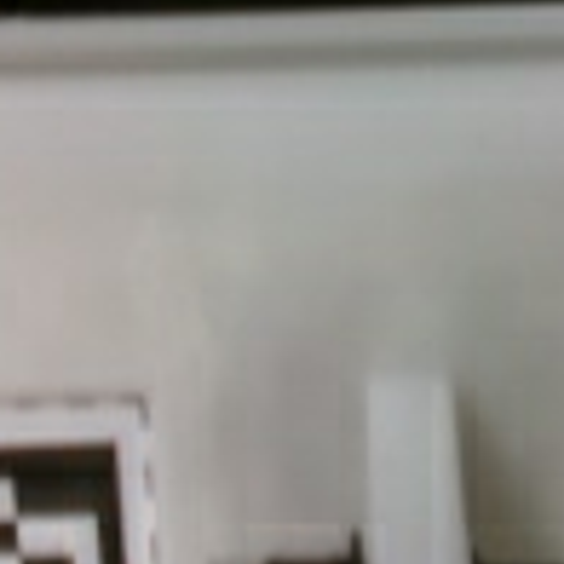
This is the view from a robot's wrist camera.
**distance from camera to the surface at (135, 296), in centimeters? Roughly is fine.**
11 centimeters

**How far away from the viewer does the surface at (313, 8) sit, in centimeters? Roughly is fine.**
14 centimeters

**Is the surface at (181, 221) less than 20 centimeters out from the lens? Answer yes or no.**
yes

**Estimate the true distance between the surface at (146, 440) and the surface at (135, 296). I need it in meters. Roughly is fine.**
0.01 meters

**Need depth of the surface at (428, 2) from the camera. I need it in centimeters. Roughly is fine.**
14 centimeters

